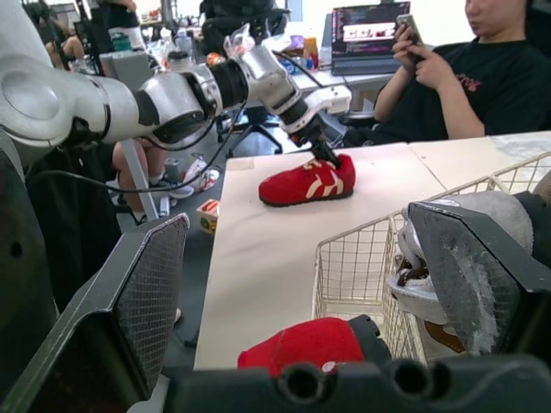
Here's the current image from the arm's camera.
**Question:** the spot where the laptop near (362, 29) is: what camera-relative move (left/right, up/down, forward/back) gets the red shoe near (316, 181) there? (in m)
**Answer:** Right 0.283 m, up 0.673 m and forward 0.804 m.

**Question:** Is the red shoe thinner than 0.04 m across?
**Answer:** No.

